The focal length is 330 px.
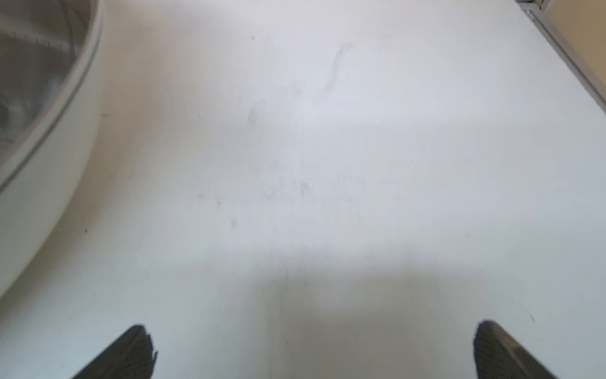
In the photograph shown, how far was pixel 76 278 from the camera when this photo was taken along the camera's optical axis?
0.17m

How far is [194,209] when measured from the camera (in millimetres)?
195

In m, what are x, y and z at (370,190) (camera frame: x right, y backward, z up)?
(0.042, -0.207, 0.000)

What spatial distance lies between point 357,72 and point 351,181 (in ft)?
0.34

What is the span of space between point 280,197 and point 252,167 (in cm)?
2.7

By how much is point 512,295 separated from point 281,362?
0.12 m

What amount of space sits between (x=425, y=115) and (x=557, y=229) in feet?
0.34

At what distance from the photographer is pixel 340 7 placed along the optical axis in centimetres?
32.8

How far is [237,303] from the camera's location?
0.558 feet

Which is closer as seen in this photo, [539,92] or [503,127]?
[503,127]

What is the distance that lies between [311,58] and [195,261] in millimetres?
182

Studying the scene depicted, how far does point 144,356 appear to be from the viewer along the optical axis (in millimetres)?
102

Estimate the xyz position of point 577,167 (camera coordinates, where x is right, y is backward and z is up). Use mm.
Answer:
(189, -229, 15)

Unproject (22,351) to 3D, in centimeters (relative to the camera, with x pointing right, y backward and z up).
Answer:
(-12.6, -15.7, -6.7)

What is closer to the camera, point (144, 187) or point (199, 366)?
point (199, 366)

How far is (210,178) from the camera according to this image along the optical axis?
20.6 cm

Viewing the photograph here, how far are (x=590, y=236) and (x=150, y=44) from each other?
0.34 m

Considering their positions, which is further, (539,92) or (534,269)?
(539,92)

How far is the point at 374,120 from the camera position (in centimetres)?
24.0

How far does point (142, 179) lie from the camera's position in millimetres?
204

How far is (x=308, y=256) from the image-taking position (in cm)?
18.3

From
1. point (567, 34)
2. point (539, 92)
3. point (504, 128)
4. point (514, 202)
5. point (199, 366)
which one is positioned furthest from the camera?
point (567, 34)

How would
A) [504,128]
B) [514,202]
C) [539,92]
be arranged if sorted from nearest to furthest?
1. [514,202]
2. [504,128]
3. [539,92]
